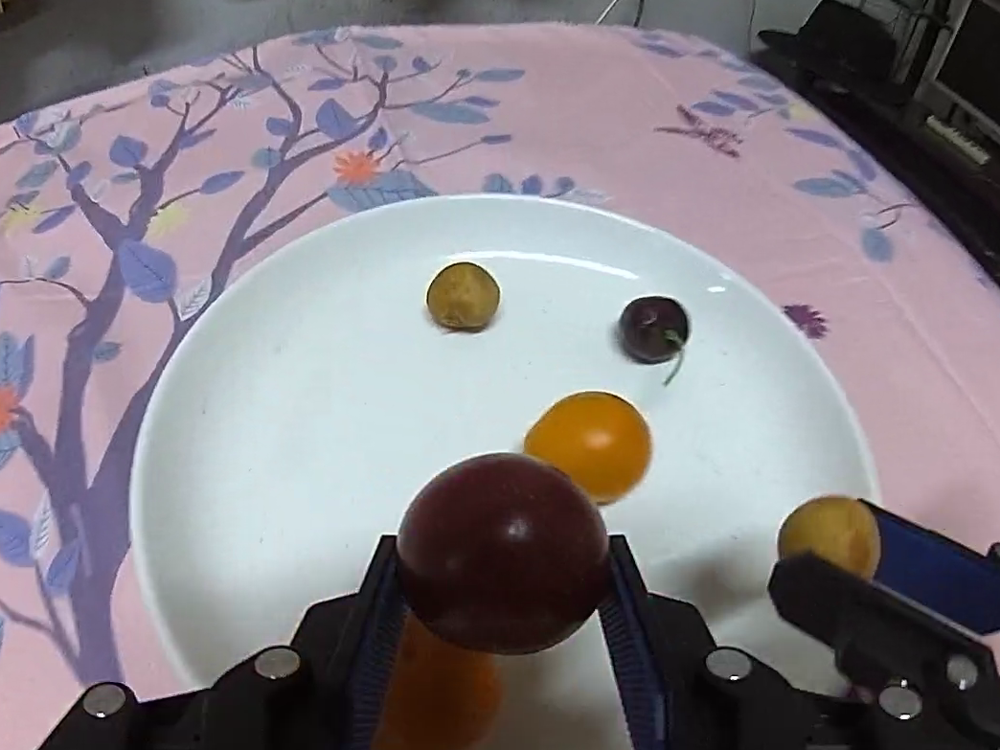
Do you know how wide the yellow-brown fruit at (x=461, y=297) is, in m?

I'd say 0.029 metres.

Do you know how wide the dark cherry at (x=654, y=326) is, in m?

I'd say 0.031 metres.

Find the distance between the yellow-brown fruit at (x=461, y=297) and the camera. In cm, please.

Maybe 22.9 centimetres.

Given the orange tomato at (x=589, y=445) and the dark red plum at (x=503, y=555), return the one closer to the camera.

Pretty sure it's the dark red plum.

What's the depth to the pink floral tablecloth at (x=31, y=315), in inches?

About 8.7 inches from the camera.

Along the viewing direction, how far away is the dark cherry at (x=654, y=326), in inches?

It's 9.0 inches away.

